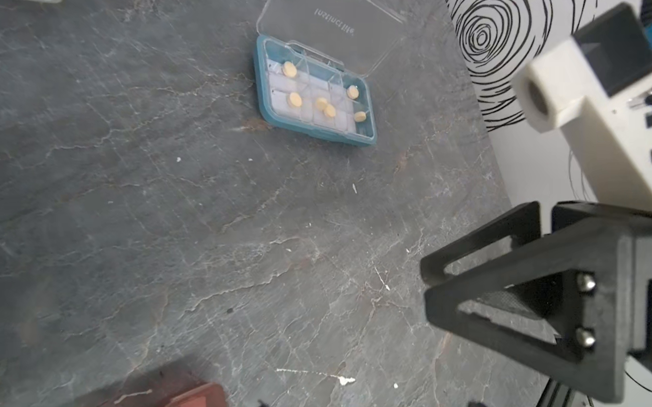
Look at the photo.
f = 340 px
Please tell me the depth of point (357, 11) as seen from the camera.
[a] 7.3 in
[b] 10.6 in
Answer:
[b] 10.6 in
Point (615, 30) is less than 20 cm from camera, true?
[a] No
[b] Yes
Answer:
[b] Yes
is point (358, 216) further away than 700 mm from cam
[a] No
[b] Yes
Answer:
[a] No
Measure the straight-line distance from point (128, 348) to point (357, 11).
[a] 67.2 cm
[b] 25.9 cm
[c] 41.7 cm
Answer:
[b] 25.9 cm
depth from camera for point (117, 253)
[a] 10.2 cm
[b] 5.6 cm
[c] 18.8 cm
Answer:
[c] 18.8 cm
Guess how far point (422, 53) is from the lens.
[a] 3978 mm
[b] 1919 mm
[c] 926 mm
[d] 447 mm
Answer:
[d] 447 mm
